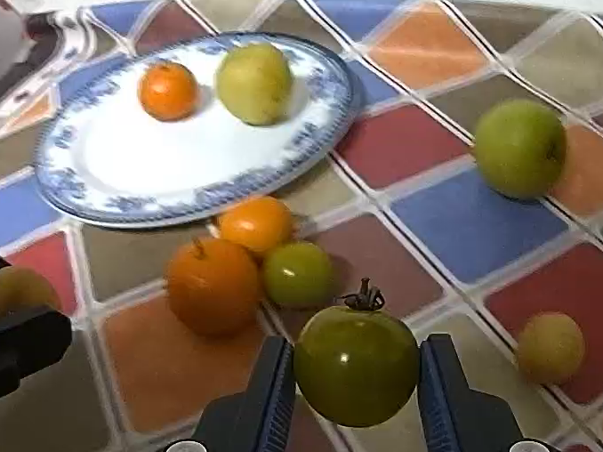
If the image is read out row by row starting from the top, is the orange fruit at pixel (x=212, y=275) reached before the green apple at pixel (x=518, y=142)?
no

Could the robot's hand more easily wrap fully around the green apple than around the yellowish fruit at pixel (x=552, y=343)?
no

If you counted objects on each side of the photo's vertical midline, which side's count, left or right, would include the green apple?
right

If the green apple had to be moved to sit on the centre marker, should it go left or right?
left

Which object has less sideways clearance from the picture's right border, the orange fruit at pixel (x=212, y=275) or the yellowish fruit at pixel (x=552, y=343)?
the yellowish fruit

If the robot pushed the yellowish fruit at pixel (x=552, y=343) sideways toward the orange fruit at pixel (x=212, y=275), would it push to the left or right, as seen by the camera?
left

